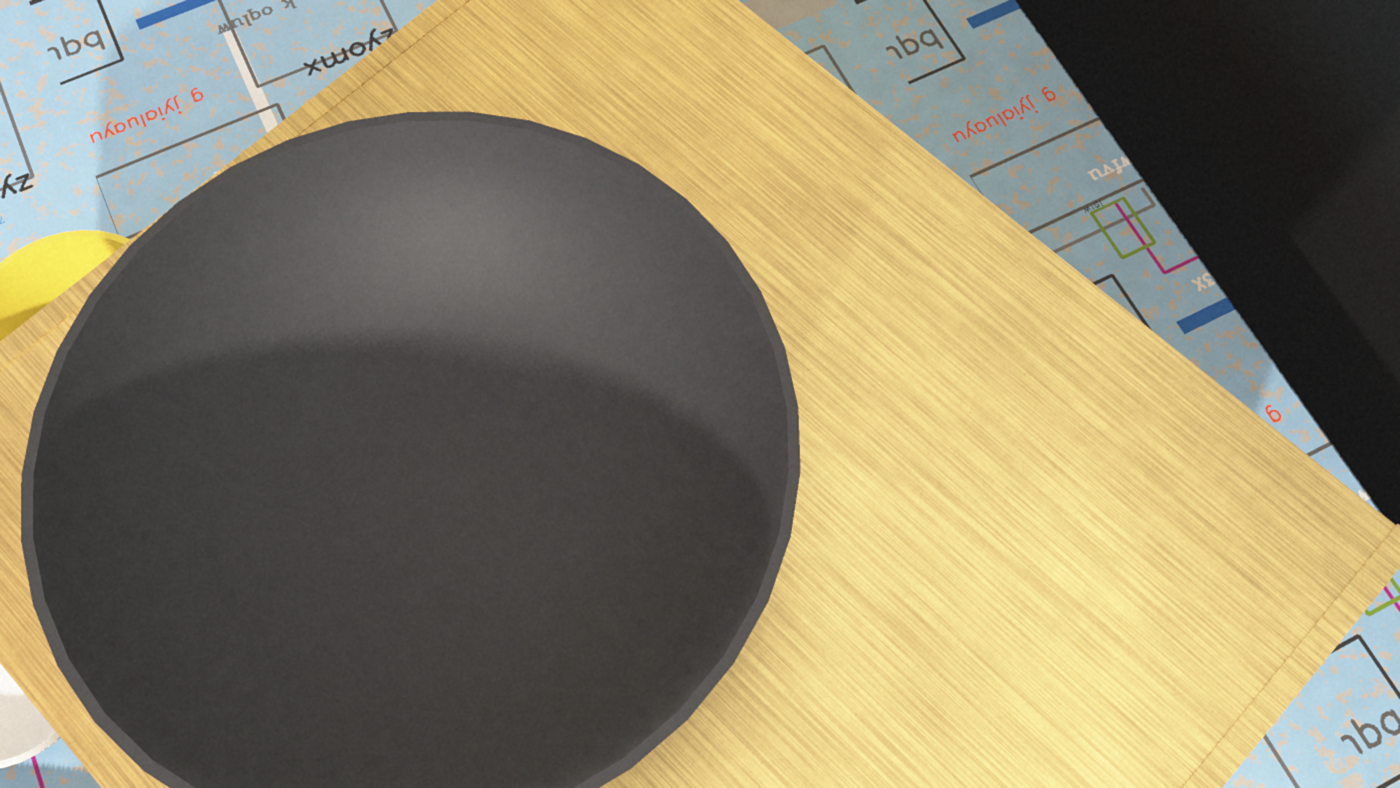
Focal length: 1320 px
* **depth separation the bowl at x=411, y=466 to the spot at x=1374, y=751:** 0.200 m
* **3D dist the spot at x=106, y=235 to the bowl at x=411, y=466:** 0.270 m
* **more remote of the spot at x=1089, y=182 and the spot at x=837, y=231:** the spot at x=1089, y=182
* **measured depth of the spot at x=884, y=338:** 0.415 m
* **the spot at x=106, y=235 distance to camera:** 0.579 m
